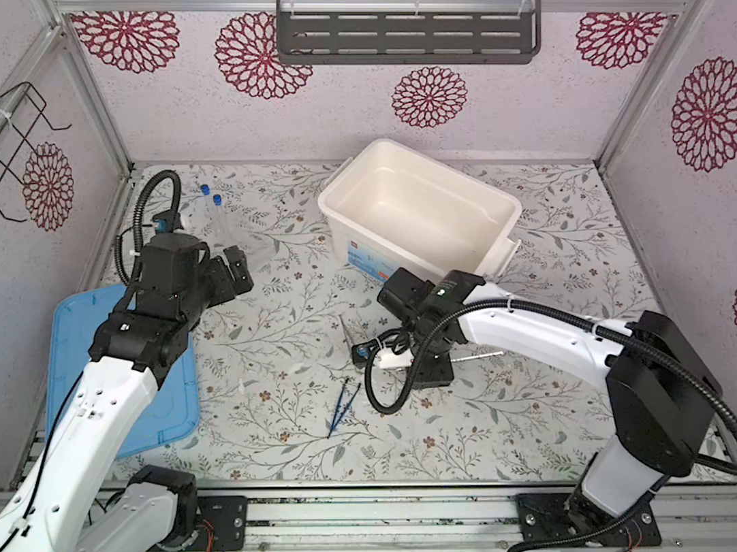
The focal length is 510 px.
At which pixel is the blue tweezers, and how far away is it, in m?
(338, 414), 0.858 m
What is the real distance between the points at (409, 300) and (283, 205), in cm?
53.8
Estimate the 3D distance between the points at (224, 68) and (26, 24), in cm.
36.0
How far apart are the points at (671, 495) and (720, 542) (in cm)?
7.7
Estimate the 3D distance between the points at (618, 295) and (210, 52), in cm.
95.9
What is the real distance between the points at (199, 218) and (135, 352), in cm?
63.7
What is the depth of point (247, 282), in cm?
72.3
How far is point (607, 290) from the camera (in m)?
1.021
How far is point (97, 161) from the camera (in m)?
1.173
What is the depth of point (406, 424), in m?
0.849
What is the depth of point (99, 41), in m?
1.025
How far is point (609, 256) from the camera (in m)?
1.073
